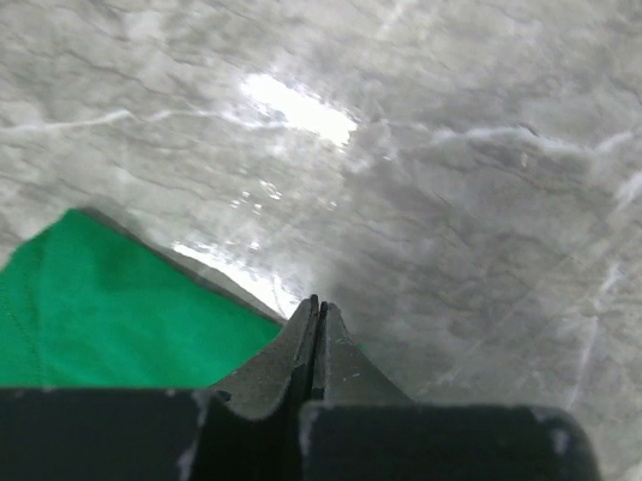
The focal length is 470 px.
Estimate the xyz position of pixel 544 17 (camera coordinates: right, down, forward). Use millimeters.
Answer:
(68, -68, 142)

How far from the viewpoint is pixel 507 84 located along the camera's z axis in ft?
0.483

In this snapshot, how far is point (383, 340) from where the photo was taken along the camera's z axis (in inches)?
6.64

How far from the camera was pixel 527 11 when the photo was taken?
0.143m

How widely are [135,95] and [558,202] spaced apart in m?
0.147

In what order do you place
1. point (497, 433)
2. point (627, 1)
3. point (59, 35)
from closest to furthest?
point (497, 433) → point (627, 1) → point (59, 35)

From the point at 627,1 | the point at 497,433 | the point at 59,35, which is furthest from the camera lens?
the point at 59,35

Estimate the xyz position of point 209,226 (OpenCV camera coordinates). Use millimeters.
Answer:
(-40, -5, 169)

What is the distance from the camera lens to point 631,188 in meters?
0.148

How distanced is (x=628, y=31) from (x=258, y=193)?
4.99 inches

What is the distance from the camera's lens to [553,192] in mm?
151

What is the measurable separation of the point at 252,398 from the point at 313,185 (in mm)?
99

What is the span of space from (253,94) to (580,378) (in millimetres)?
151

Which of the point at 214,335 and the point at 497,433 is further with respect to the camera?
the point at 214,335

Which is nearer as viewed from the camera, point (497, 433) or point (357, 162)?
point (497, 433)

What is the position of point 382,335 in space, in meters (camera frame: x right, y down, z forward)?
(0.022, 0.034, 0.168)

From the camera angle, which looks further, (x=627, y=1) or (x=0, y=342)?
(x=0, y=342)

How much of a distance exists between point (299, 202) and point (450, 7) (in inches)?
3.07

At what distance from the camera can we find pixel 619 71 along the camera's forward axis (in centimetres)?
14.2

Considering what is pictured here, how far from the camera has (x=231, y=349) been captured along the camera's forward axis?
16.3 cm

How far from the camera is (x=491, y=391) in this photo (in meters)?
0.167

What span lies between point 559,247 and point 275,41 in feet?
0.381

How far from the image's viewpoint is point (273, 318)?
17.3 centimetres
